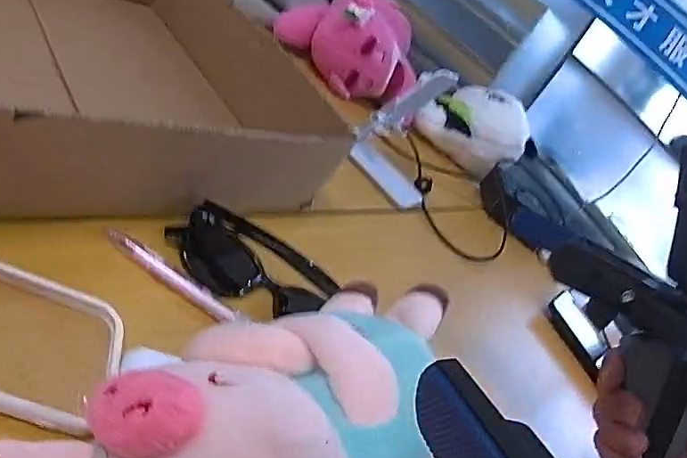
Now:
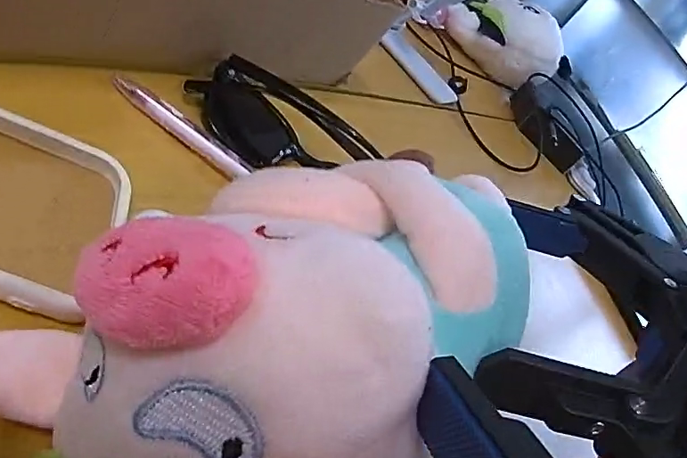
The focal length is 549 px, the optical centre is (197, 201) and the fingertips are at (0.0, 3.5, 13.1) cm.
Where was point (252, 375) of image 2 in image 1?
out of view
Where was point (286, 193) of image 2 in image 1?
[237, 343]
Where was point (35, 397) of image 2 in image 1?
out of view
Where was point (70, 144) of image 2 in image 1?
[74, 296]
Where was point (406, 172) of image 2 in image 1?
[328, 323]
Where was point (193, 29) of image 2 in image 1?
[171, 183]
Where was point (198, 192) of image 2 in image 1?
[178, 325]
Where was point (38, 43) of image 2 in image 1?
[43, 207]
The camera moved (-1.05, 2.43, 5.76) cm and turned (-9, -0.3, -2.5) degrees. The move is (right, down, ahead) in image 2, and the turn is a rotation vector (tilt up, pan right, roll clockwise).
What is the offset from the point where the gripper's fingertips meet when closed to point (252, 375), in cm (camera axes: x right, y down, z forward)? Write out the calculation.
In image 1: out of view, so can't triangulate
Depth by eye ≈ 9.5 cm
Right of the camera = (x - centre x) · depth / focal length = (252 - 197) · 9.5 / 549 = 1.0 cm
Down from the camera = (y - centre y) · depth / focal length = (375 - 201) · 9.5 / 549 = 3.0 cm
From the fingertips = (right, down, depth) - fingertips = (1.0, 3.0, 9.5) - (0.0, 3.5, 13.1) = (1.0, -0.5, -3.6) cm
Would closing now pinch that exact spot? maybe
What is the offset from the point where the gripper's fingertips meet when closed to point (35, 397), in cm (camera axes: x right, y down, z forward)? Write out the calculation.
In image 1: out of view, so can't triangulate
Depth by eye ≈ 13.7 cm
Right of the camera ≈ -4.4 cm
Down from the camera ≈ 5.3 cm
From the fingertips = (right, down, depth) - fingertips = (-4.4, 5.3, 13.7) - (0.0, 3.5, 13.1) = (-4.4, 1.8, 0.6) cm
Would closing now pinch that exact spot? no
